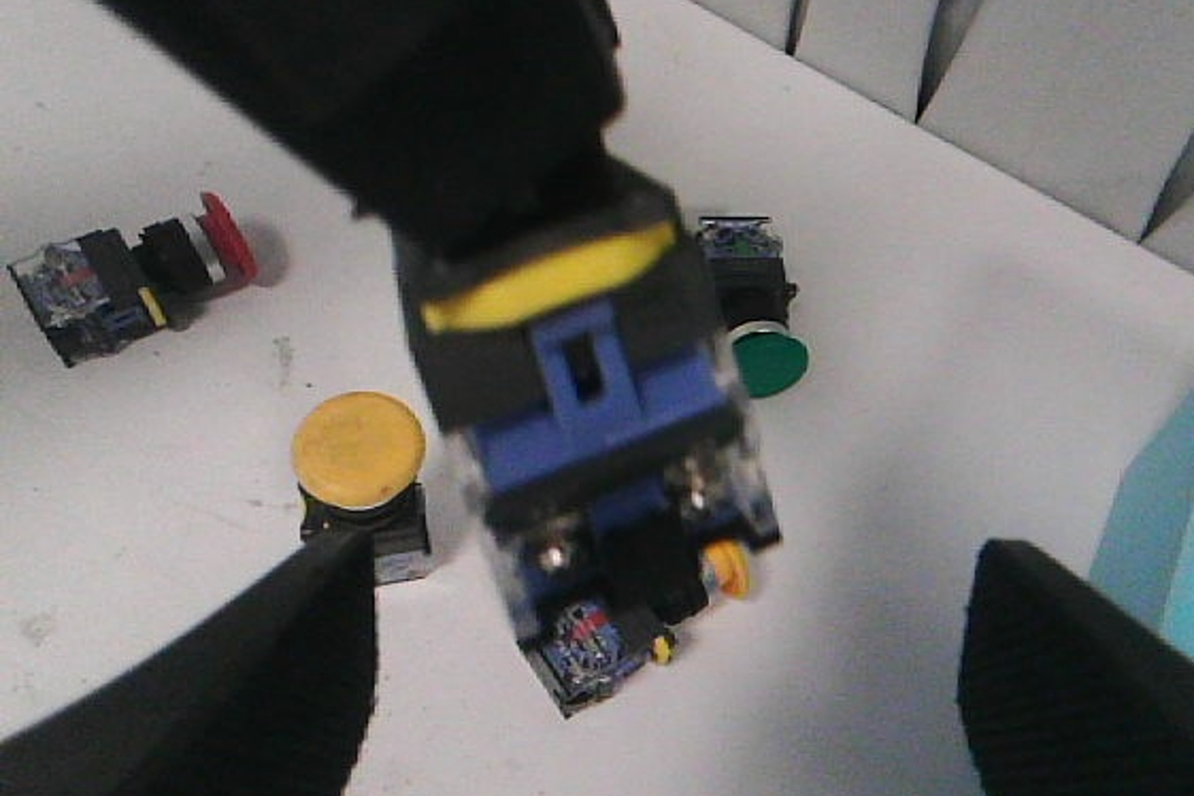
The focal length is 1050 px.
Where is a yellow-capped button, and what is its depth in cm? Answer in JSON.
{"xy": [362, 441], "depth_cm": 32.7}
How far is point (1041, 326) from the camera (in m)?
0.495
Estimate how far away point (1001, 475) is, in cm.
44.5
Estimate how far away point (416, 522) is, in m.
0.353
